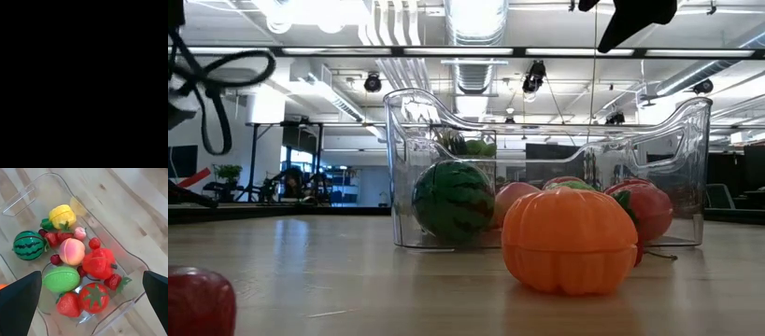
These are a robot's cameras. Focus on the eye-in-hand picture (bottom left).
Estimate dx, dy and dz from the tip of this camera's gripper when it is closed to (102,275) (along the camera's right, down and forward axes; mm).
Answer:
(23, 25, 165)

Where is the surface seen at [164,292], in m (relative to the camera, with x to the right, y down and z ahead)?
(0.045, 0.023, 0.086)

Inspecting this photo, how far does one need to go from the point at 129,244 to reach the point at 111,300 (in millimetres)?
123

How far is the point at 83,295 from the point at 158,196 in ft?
0.903

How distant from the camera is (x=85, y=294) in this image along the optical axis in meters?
0.267

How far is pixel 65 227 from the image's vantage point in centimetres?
31.4

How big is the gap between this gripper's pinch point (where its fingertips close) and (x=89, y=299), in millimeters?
166

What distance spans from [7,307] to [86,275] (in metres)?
0.251

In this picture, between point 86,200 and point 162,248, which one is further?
point 86,200

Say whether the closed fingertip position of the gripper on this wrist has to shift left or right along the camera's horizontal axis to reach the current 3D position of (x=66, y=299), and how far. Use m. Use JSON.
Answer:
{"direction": "left", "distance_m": 0.040}

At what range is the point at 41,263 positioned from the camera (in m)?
0.338

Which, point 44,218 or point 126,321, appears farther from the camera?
point 44,218

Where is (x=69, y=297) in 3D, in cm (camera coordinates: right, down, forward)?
(-2.7, 8.3, 27.5)

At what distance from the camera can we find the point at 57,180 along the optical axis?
38.4 cm

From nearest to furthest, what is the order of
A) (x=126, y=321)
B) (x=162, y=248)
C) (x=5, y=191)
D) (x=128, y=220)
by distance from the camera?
(x=126, y=321)
(x=162, y=248)
(x=128, y=220)
(x=5, y=191)

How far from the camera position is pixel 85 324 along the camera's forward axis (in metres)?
0.300

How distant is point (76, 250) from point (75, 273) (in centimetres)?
4.4

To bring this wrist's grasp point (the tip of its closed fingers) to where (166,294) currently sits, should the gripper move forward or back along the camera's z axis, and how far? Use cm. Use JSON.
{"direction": "back", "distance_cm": 2.5}

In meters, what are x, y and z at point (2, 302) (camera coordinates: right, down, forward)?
(-0.033, 0.021, 0.062)

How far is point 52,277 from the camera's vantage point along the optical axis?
0.925 ft

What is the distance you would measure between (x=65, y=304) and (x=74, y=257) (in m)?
0.085

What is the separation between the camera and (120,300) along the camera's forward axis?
0.304m

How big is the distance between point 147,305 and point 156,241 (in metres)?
0.133

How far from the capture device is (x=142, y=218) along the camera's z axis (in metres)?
0.338

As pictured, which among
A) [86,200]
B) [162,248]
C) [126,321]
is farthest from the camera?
[86,200]

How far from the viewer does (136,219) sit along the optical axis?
1.111ft
